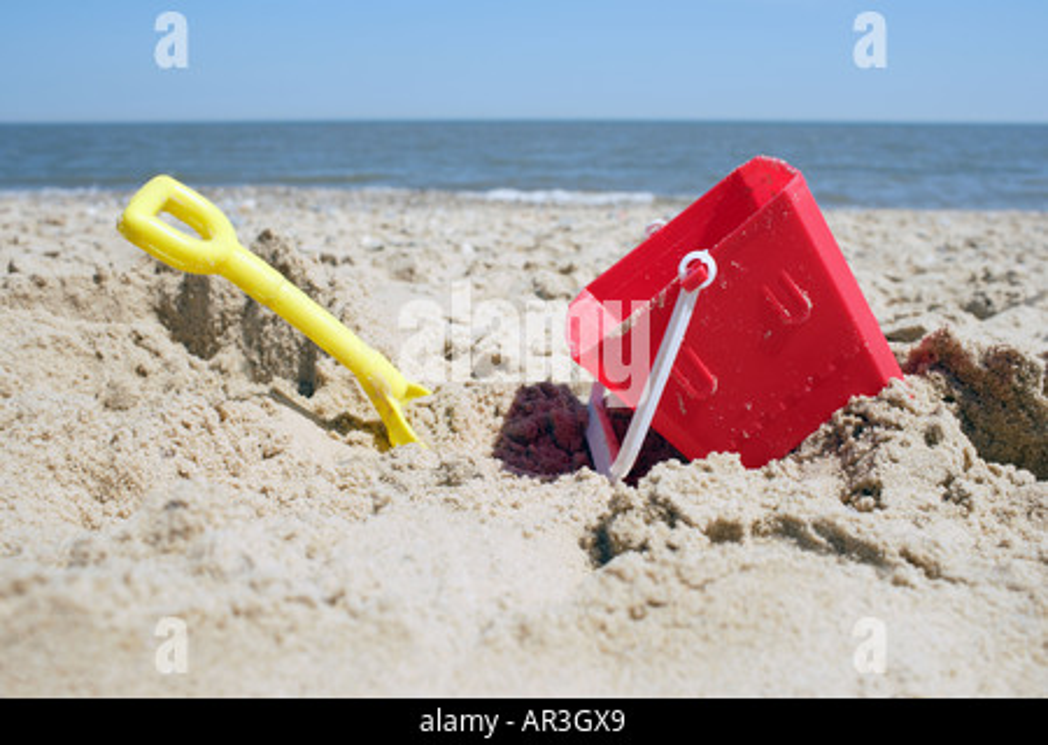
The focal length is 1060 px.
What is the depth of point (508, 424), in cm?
71.6
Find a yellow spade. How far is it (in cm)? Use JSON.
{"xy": [259, 287], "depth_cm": 64.6}
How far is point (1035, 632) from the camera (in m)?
0.45
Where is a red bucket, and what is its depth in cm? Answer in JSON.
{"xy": [739, 322], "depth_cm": 60.3}
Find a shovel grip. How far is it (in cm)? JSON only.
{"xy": [175, 238], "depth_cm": 60.6}
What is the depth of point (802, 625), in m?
0.44
